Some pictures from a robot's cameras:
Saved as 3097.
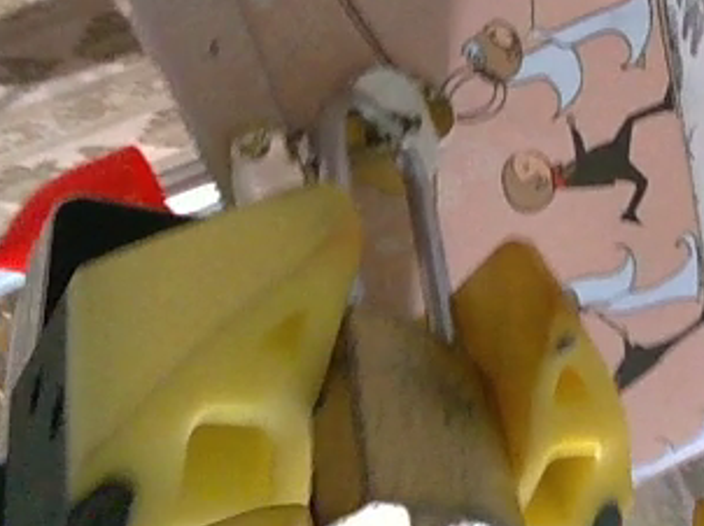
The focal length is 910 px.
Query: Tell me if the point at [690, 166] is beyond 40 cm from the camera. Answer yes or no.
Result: No
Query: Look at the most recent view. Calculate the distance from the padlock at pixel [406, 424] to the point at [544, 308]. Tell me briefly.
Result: approx 2.5 cm
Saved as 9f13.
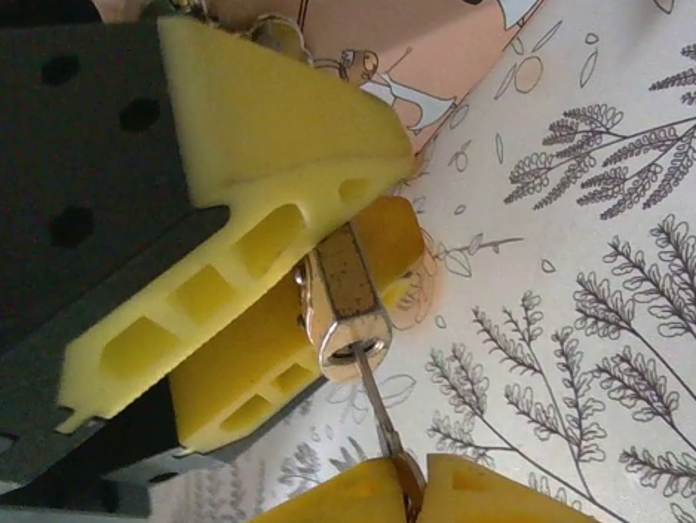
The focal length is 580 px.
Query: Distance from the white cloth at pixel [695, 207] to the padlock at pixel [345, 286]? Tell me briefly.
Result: That's roughly 6.2 cm.
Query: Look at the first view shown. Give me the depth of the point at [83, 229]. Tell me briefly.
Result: Approximately 19.1 cm.
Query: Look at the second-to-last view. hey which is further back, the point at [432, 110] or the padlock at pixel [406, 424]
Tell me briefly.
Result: It's the point at [432, 110].
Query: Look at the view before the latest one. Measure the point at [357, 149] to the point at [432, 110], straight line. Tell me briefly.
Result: I get 1.8 cm.
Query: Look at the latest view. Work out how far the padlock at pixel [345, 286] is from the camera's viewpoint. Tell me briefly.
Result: About 9.3 cm from the camera.
